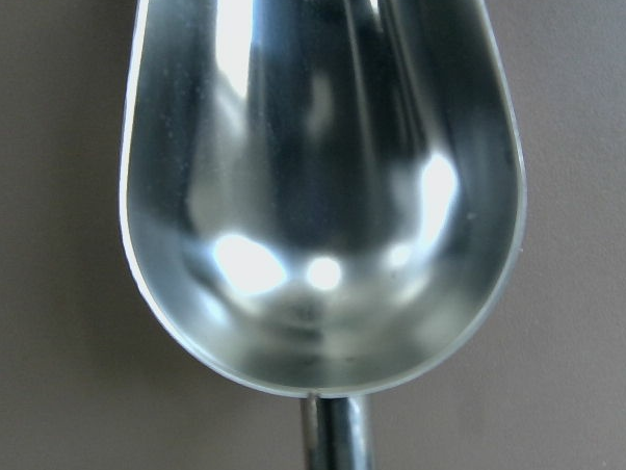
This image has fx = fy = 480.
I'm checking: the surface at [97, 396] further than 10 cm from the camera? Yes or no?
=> yes
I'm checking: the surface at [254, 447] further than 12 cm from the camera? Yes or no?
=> yes
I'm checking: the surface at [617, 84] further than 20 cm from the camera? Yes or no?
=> no
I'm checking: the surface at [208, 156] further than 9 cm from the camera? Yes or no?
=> yes
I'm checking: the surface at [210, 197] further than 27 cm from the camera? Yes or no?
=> no
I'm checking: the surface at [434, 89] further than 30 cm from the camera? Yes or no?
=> no
